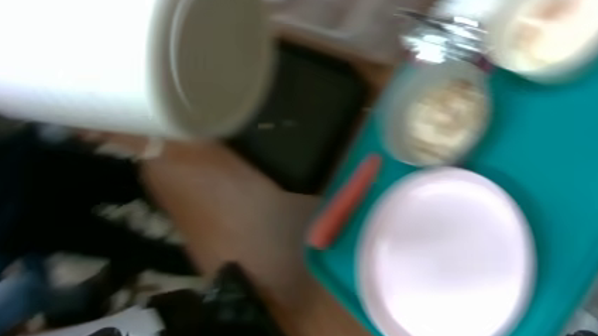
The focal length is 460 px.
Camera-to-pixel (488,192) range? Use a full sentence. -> The distance from the camera to pixel (488,192) is 0.42 meters.
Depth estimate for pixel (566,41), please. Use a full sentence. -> The camera sees pixel (566,41) at a depth of 0.42 meters.
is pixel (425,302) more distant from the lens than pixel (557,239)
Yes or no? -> yes
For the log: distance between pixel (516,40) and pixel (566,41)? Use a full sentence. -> Measured in 3D, the distance from pixel (516,40) to pixel (566,41) is 0.05 meters.
